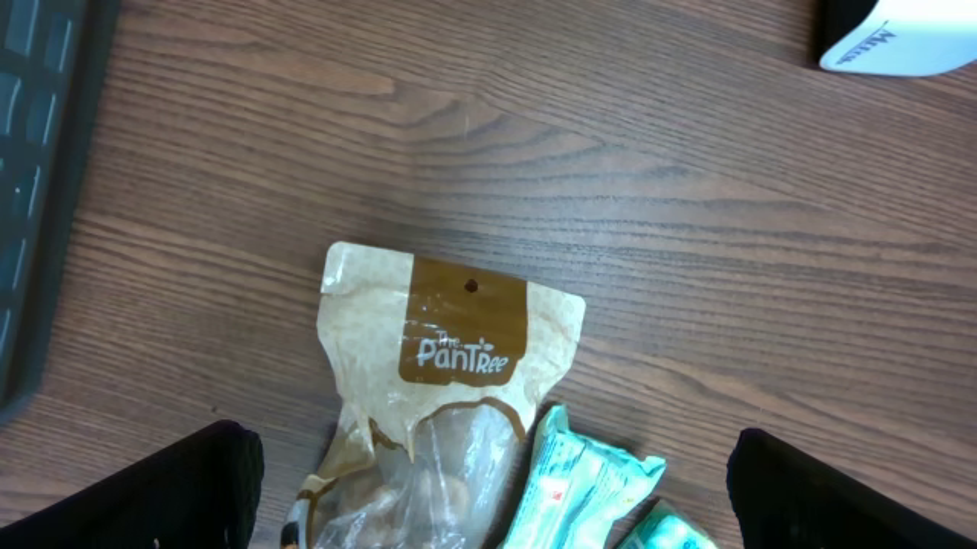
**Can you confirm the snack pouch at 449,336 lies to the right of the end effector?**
no

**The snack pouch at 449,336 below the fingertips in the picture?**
No.

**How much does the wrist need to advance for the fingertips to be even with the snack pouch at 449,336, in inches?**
5.6 inches ahead.

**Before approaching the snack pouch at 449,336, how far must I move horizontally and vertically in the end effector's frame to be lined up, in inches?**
Move 0.8 inches left and 2.6 inches down.

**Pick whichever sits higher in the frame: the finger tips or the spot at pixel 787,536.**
The finger tips are higher in the frame.

